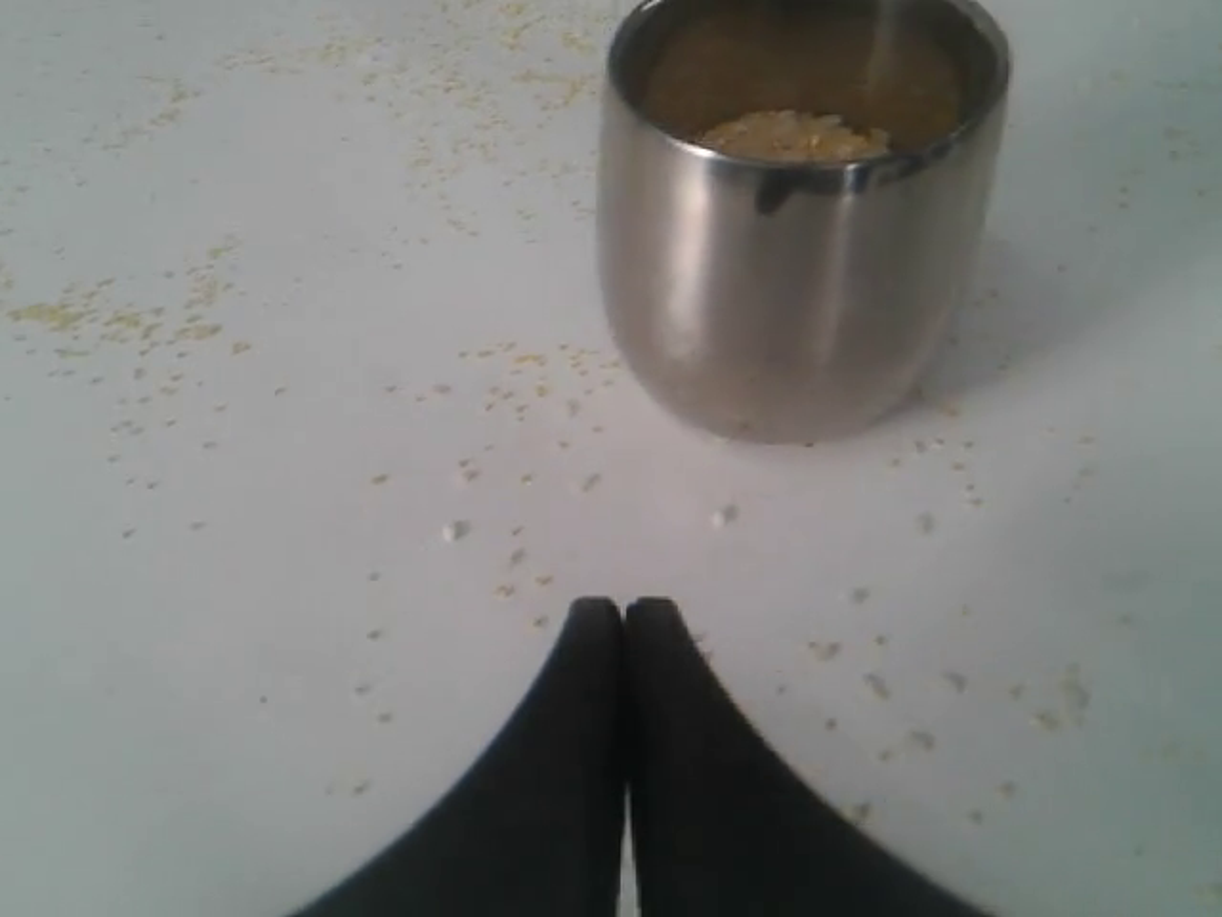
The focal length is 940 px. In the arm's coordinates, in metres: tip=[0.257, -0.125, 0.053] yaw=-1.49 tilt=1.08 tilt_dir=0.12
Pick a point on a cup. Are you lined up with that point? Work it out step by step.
Cup: pixel (783, 297)
Spot straight below the gripper: (637, 804)
Offset right in the image ≈ 0.028 m
Offset up in the image ≈ 0.064 m
Image right, in the arm's axes = (cos(yaw), sin(yaw)) = (cos(-1.49), sin(-1.49)) = (0.081, -0.997)
Image up, in the arm's axes = (-sin(yaw), cos(yaw)) = (0.997, 0.081)
Move = offset right × image right + offset up × image up = 0.028 × (0.081, -0.997) + 0.064 × (0.997, 0.081) = (0.066, -0.023) m
Target = tip + move = (0.257, -0.125) + (0.066, -0.023) = (0.323, -0.148) m
Distance to move = √(0.066² + (-0.023)²) = 0.070 m
Lined up (within 0.02 m)? 0.070 ≥ 0.02, so no
